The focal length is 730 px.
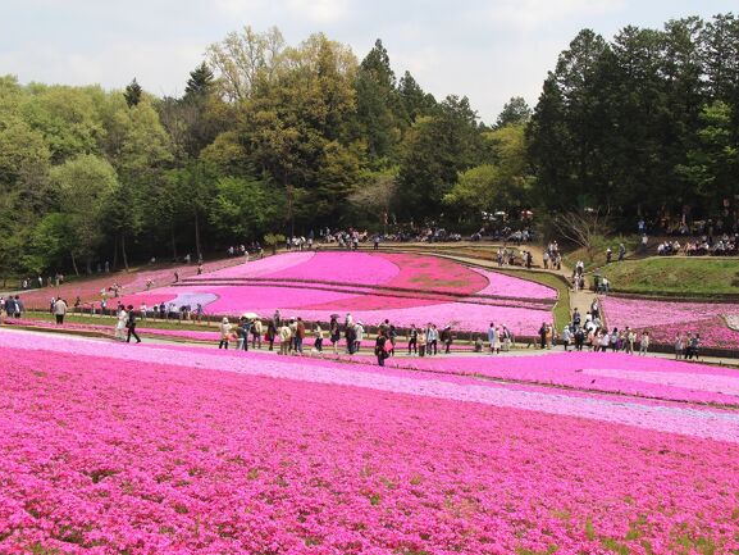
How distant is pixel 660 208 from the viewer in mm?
68899

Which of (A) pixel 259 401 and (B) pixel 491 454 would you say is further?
(A) pixel 259 401

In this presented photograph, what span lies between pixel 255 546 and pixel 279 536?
377 mm

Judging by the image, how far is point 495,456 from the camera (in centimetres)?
1449

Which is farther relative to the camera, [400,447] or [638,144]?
[638,144]

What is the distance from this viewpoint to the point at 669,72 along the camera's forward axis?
6646 cm

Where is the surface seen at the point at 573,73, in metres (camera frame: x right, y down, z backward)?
(20.69, -20.68, -73.25)

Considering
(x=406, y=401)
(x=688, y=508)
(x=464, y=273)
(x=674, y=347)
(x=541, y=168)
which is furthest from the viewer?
(x=541, y=168)

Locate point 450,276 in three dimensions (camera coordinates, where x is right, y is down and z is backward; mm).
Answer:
(6840, -106, -61301)

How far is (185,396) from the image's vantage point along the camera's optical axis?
660 inches

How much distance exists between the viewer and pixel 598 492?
508 inches

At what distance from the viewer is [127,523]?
30.5 ft

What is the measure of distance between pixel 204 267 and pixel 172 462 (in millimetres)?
69652

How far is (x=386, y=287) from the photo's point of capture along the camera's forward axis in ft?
194

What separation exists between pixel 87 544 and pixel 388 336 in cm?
2430

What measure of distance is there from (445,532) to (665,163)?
199 ft

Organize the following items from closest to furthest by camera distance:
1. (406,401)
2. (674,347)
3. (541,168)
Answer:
(406,401) < (674,347) < (541,168)

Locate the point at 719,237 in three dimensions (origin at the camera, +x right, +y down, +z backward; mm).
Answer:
(28364, -3218, -58229)

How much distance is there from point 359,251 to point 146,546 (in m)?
67.9

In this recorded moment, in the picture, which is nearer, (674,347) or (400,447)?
(400,447)

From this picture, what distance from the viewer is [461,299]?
2108 inches

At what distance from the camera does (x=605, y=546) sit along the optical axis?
1040 centimetres

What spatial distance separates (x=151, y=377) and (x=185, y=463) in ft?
25.3
